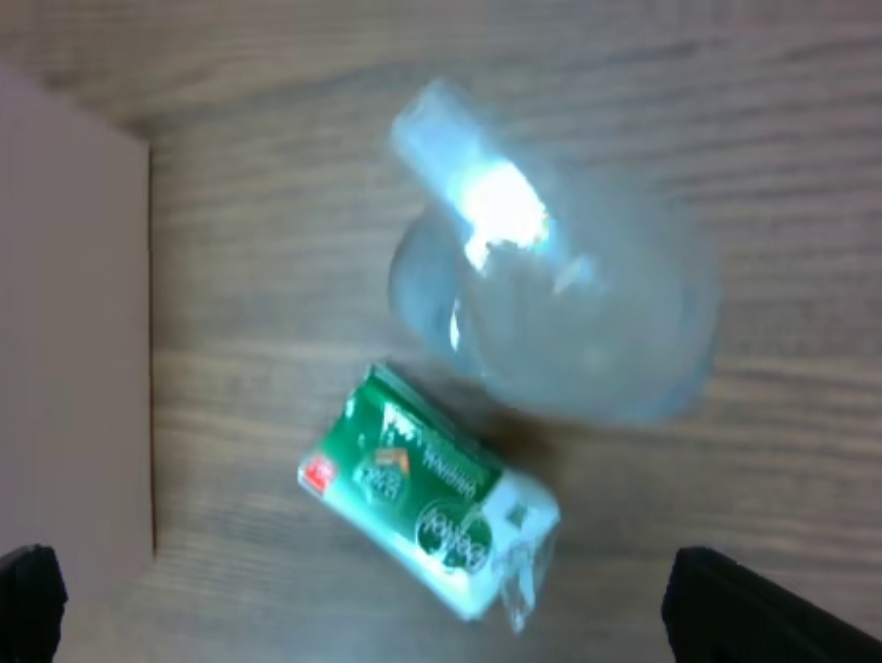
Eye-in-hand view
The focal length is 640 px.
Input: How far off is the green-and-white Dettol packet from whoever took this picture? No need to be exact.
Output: around 9 inches
